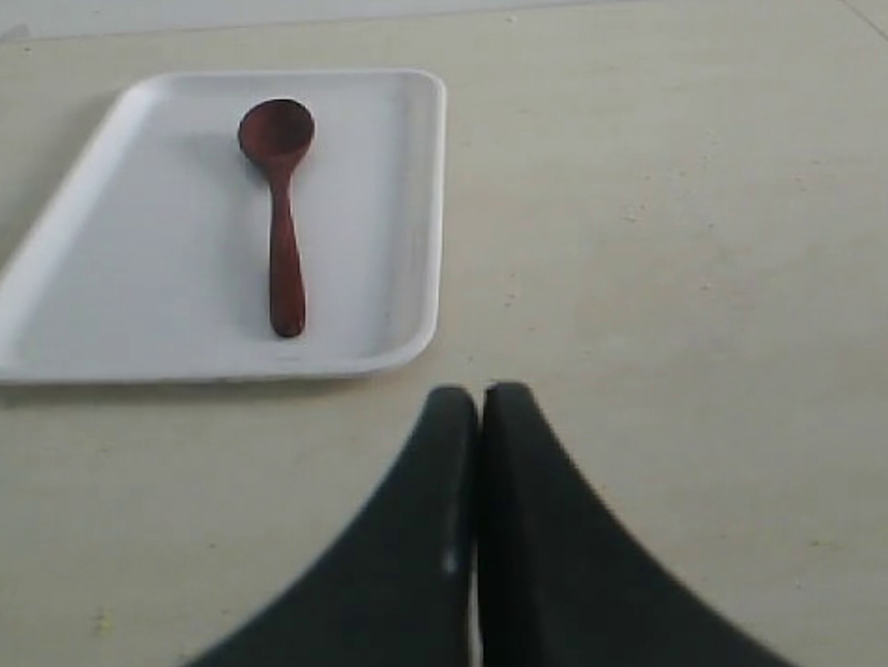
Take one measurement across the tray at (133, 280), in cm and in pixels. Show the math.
Physical size ~ 19.8 cm
Opposite edges: (28, 230), (440, 223)
Size in the image = sqrt((440 - 28)**2 + (230 - 223)**2) = 412 px
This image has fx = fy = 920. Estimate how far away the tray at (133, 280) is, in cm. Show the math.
Depth = focal length * physical size / size in the image = 920 * 19.8 / 412 = 44.2 cm
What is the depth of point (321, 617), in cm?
6.8
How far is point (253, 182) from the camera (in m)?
0.495
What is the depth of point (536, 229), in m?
0.459
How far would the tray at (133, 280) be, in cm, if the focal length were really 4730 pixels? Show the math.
Depth = focal length * physical size / size in the image = 4730 * 19.8 / 412 = 227.3 cm
